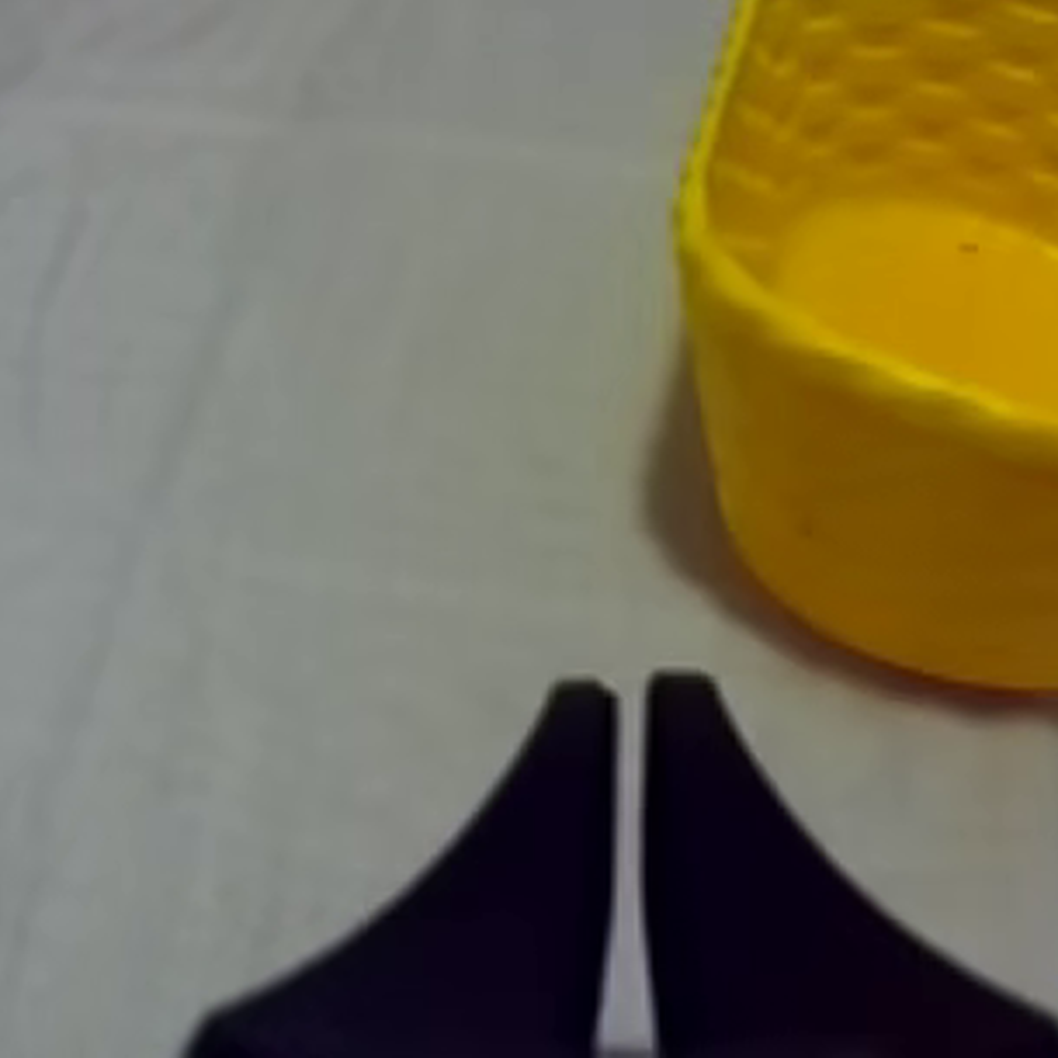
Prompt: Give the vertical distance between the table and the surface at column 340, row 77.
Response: 0.0 cm.

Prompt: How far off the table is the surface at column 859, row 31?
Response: 6.3 cm.

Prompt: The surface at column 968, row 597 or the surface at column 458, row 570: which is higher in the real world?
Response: The surface at column 968, row 597.

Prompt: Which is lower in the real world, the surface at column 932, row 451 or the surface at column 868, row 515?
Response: The surface at column 868, row 515.

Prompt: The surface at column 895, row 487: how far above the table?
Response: 7.0 cm.

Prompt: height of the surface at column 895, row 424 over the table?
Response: 8.8 cm.

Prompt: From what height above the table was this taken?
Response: 26.3 cm.

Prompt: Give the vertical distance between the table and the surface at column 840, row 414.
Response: 8.4 cm.

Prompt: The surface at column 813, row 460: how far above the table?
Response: 6.7 cm.

